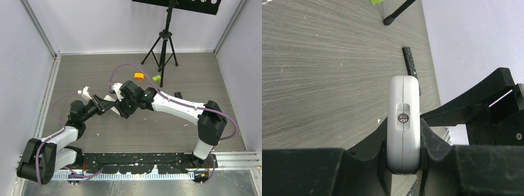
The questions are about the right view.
How wide do my fingers need to spread to hold the white remote control at column 403, row 96 (millimeters)? No need to be exact. Spell it out.
sixteen millimetres
What's your best estimate of how long the white remote control at column 403, row 96 is (millimeters)? No need to be exact. Spell it out.
fifty-one millimetres
From this vantage point, how far off is the white remote control at column 403, row 96 (millimeters)? No need to be exact. Spell it out.
ninety-three millimetres
